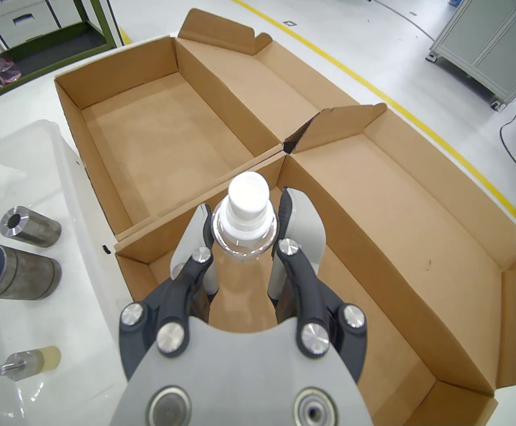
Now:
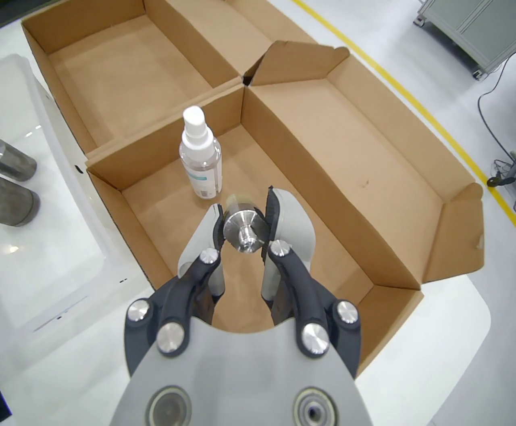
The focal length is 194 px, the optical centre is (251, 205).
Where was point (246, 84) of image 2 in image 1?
[287, 152]
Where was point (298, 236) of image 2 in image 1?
moved
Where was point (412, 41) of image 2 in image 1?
[426, 77]
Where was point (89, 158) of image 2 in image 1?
[119, 240]
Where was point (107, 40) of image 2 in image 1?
[141, 98]
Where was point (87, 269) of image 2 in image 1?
[107, 358]
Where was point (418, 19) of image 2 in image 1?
[430, 55]
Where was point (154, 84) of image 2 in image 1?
[187, 143]
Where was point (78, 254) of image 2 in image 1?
[98, 338]
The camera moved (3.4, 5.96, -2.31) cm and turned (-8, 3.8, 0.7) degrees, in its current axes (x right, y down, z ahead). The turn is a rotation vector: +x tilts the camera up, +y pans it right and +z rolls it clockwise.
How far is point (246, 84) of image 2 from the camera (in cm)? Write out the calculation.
Match in image 1: (287, 152)
Lens distortion: small
With the camera's turn undone = (287, 152) rotated by (8, -3.8, -0.7) degrees = (274, 122)
Parallax in y = 122 - 84 = 38 px
Pixels from centre = 122 - 205 = -83 px
Depth = (focal length * move down - pixels from centre * move ahead) / parallax = (194 * 5.96 - (-83) * (-2.31)) / 38 = (1156.24 - 191.73) / 38 = 964.51 / 38 = 25.4 cm
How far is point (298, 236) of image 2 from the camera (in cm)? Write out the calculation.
Match in image 1: it moved, so can't triangulate
Depth ≈ 10.1 cm
